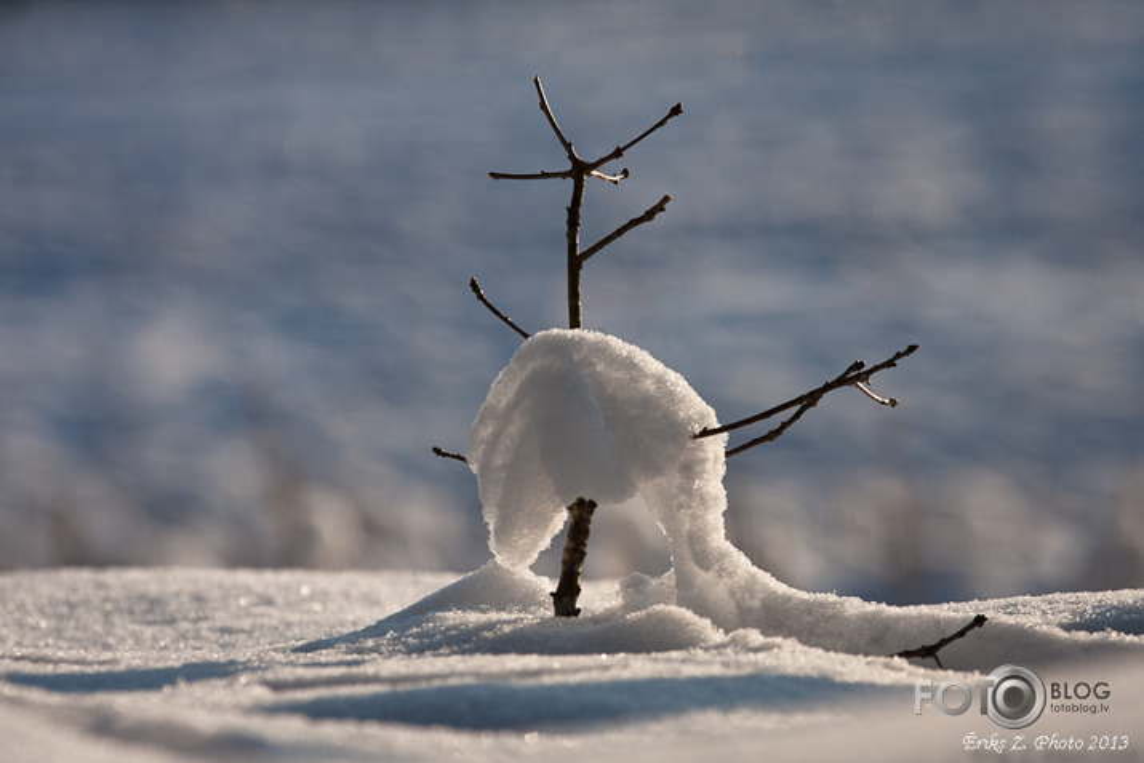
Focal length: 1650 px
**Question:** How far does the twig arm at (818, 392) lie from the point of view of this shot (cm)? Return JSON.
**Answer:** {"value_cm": 54.5}

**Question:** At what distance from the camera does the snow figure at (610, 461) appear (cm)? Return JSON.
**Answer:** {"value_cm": 52.1}

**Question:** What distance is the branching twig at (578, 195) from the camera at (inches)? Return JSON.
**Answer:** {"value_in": 22.8}

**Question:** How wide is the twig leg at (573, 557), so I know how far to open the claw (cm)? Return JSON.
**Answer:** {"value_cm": 0.7}

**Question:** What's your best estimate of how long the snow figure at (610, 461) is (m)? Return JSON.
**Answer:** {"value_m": 0.121}

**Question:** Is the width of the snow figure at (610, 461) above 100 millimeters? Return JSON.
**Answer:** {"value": false}

